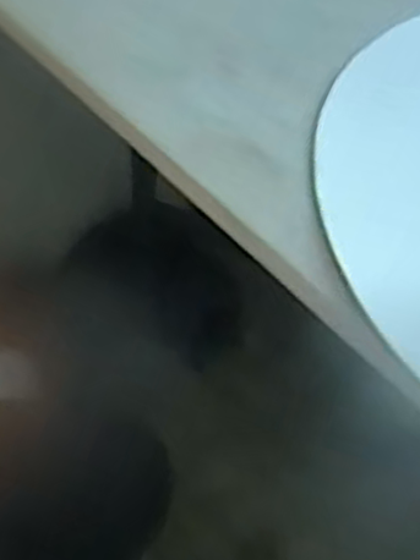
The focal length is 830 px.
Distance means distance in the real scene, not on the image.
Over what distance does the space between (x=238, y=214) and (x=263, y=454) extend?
758mm

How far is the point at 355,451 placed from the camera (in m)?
1.008

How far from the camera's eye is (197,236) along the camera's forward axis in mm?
1018

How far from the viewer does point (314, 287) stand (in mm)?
295

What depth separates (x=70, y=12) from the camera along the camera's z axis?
343 millimetres

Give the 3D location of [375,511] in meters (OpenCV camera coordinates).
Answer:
(0.181, 0.258, 0.983)

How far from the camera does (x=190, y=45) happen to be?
0.336 m

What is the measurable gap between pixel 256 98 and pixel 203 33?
0.040 meters

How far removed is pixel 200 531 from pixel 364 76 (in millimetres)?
706

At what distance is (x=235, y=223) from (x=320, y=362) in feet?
2.394

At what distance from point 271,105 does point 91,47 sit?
3.02 inches

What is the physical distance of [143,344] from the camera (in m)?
1.058

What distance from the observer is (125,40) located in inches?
13.20

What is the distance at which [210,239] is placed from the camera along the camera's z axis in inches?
40.07

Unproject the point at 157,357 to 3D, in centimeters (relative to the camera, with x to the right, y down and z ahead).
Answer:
(-6.9, 9.7, 105.8)

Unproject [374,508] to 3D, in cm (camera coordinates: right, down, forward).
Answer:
(18.0, 25.4, 98.4)

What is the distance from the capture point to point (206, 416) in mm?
1046

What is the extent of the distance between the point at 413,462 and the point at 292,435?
0.137 m
